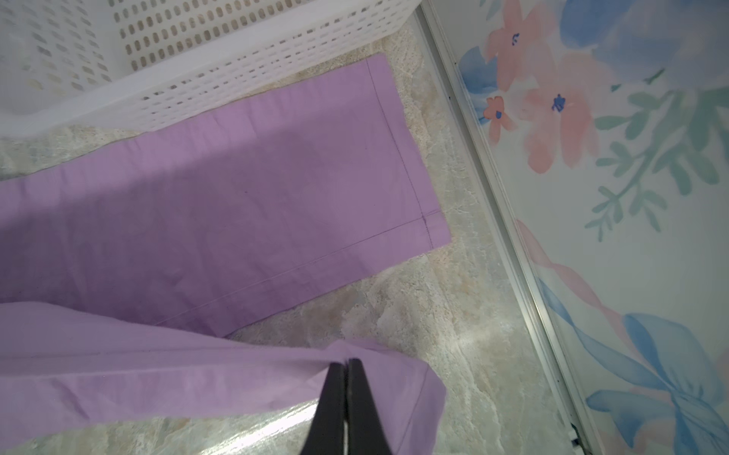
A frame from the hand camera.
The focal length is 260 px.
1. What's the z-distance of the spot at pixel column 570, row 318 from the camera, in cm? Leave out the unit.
28.0
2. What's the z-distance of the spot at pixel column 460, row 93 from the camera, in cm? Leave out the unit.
31.2
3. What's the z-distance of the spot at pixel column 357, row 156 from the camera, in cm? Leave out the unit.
26.0
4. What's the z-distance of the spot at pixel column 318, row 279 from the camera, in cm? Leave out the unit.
25.5
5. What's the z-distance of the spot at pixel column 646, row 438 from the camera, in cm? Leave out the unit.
24.4
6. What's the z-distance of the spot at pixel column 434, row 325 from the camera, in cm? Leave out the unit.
25.9
